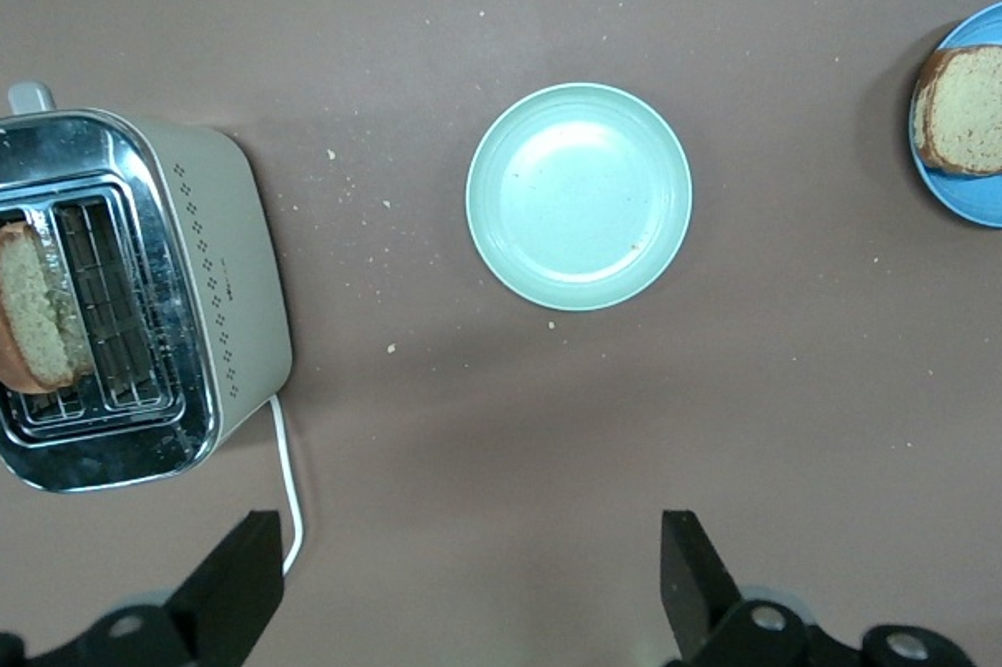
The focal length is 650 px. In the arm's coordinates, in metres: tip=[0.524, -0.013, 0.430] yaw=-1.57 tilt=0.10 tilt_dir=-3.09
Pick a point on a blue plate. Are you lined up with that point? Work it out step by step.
Blue plate: at (578, 191)
Going straight down, the gripper lands at: (500, 263)
Offset right in the picture ≈ 0.072 m
Offset up in the picture ≈ 0.062 m
Picture right, in the arm's axes = (cos(yaw), sin(yaw)) = (cos(-1.57), sin(-1.57)) = (0.001, -1.000)
Picture up, in the arm's axes = (-sin(yaw), cos(yaw)) = (1.000, 0.001)
Move = offset right × picture right + offset up × picture up = 0.072 × (0.001, -1.000) + 0.062 × (1.000, 0.001) = (0.062, -0.072) m
Target = tip + move = (0.524, -0.013) + (0.062, -0.072) = (0.586, -0.085) m
Distance to move = √(0.062² + (-0.072)²) = 0.095 m
Lined up (within 0.02 m)? 0.095 ≥ 0.02, so no
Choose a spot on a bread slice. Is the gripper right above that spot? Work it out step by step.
Bread slice: at (32, 335)
Going straight down, the gripper lands at: (500, 263)
Offset right in the picture ≈ -0.282 m
Offset up in the picture ≈ -0.008 m
Picture right, in the arm's axes = (cos(yaw), sin(yaw)) = (cos(-1.57), sin(-1.57)) = (0.001, -1.000)
Picture up, in the arm's axes = (-sin(yaw), cos(yaw)) = (1.000, 0.001)
Move = offset right × picture right + offset up × picture up = -0.282 × (0.001, -1.000) + (-0.008) × (1.000, 0.001) = (-0.008, 0.282) m
Target = tip + move = (0.524, -0.013) + (-0.008, 0.282) = (0.516, 0.269) m
Distance to move = √((-0.008)² + 0.282²) = 0.282 m
Lined up (within 0.02 m)? 0.282 ≥ 0.02, so no
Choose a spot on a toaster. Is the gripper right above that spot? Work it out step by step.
Toaster: at (146, 214)
Going straight down, the gripper lands at: (500, 263)
Offset right in the picture ≈ -0.220 m
Offset up in the picture ≈ 0.062 m
Picture right, in the arm's axes = (cos(yaw), sin(yaw)) = (cos(-1.57), sin(-1.57)) = (0.001, -1.000)
Picture up, in the arm's axes = (-sin(yaw), cos(yaw)) = (1.000, 0.001)
Move = offset right × picture right + offset up × picture up = -0.220 × (0.001, -1.000) + 0.062 × (1.000, 0.001) = (0.062, 0.220) m
Target = tip + move = (0.524, -0.013) + (0.062, 0.220) = (0.586, 0.207) m
Distance to move = √(0.062² + 0.220²) = 0.229 m
Lined up (within 0.02 m)? 0.229 ≥ 0.02, so no
